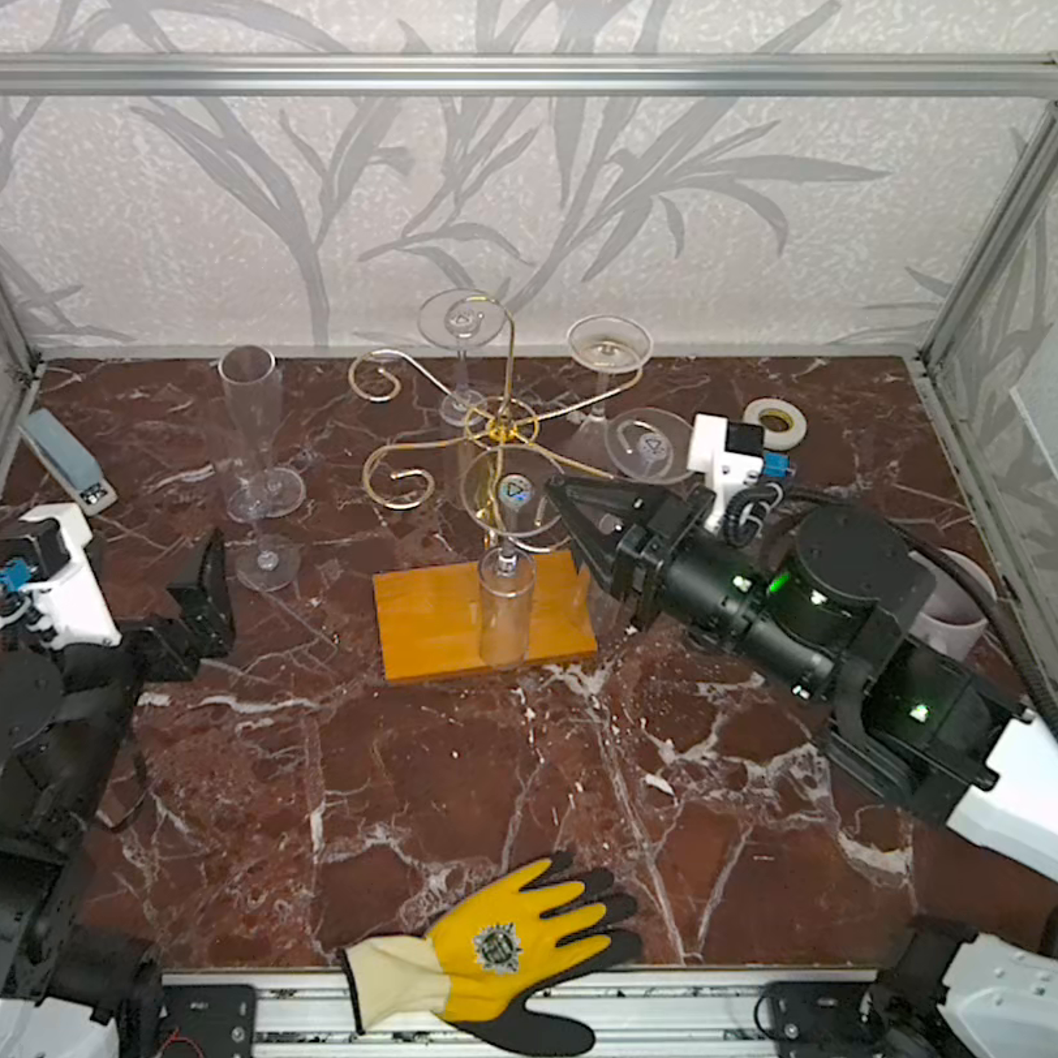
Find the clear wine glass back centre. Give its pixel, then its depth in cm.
(463, 322), 78.8 cm
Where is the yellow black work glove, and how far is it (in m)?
(553, 921), 0.790 m
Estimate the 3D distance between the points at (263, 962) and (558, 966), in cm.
24.1
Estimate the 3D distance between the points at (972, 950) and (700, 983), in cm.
22.7
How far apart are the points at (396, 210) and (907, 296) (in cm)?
66.2
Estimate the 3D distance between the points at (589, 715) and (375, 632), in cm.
22.6
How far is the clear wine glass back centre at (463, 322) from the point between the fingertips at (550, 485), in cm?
20.0
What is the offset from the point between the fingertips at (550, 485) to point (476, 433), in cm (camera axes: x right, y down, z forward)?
-4.6, -3.5, 9.4
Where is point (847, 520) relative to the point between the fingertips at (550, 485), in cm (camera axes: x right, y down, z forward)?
14.1, 1.2, -13.8
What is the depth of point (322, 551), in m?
1.053
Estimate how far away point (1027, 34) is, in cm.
95.8
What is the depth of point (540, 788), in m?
0.887
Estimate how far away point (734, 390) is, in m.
1.207
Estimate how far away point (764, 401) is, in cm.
118.8
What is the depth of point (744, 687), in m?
0.952
